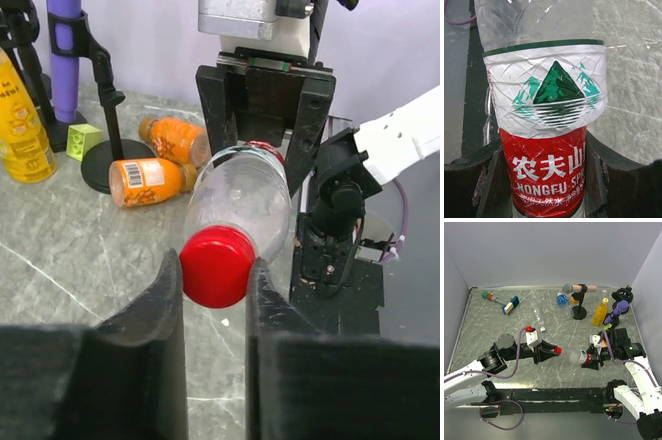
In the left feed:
Q: How far does the arm still need to advance before the fingertips are even with the yellow bottle near (x=0, y=100)?
[1] 299 mm
[2] 198 mm
A: 1
Q: What's the left-right separation from the fingertips to the yellow bottle near (x=0, y=100)?
[1] left by 285 mm
[2] right by 285 mm
A: 1
Q: How far do I shift left or right to line up with the purple microphone near (x=63, y=45)?
[1] left by 196 mm
[2] right by 196 mm
A: 1
Q: How far in front of the end effector tip, along its axis, is the purple microphone near (x=63, y=45)?
[1] 324 mm
[2] 199 mm
A: 1
